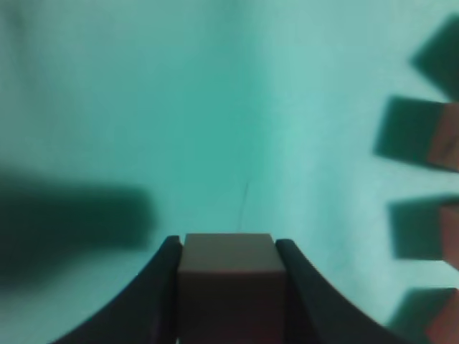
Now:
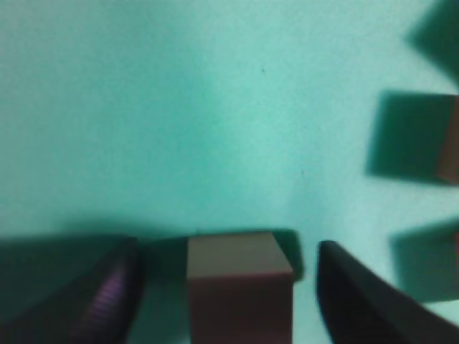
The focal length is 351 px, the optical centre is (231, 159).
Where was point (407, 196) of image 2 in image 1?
[403, 174]
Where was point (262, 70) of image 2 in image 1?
[306, 75]
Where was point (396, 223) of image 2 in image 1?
[394, 194]
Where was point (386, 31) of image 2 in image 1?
[395, 54]
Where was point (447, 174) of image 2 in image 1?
[434, 159]
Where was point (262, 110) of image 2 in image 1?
[303, 102]
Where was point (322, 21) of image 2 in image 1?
[350, 44]
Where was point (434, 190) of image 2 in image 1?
[424, 171]
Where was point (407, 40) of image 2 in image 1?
[410, 61]
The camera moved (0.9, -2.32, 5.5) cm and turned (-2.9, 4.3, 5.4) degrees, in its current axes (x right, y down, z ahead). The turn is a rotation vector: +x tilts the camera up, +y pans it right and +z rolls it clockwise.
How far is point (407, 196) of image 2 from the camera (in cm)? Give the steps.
In image 1: (403, 174)
Lens distortion: small
Without the rotation = (403, 174) rotated by (2.9, -4.3, -5.4) degrees = (371, 142)
Shift in y = 142 - 196 = -54 px
Pixels from centre = 142 - 159 = -17 px
Depth = (focal length × move down - pixels from centre × move ahead) / shift = (351 × (-2.32) - (-17) × 5.5) / (-54) = (-814.32 - (-93.5)) / (-54) = -720.82 / (-54) = 13.3 cm
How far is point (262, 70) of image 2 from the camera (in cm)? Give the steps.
In image 1: (306, 75)
Lens distortion: small
Without the rotation = (306, 75) rotated by (2.9, -4.3, -5.4) degrees = (271, 52)
Shift in y = 52 - 70 = -18 px
Pixels from centre = 52 - 159 = -107 px
Depth = (focal length × move down - pixels from centre × move ahead) / shift = (351 × (-2.32) - (-107) × 5.5) / (-18) = (-814.32 - (-588.5)) / (-18) = -225.82 / (-18) = 12.5 cm
